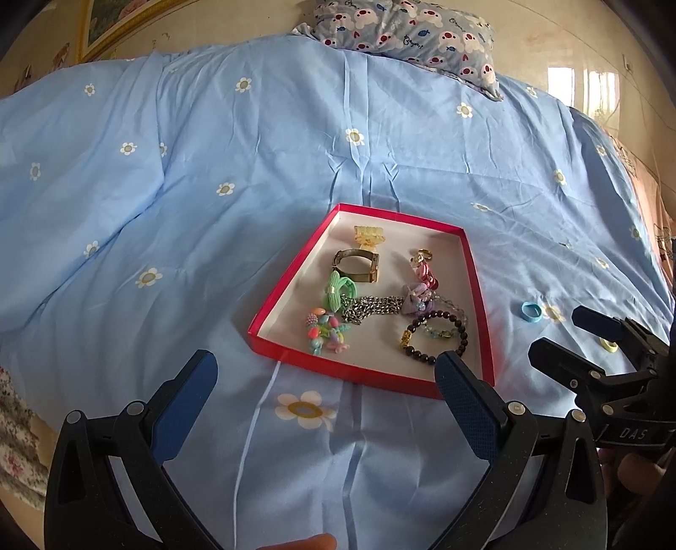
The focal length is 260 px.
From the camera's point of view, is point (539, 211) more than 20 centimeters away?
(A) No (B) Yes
B
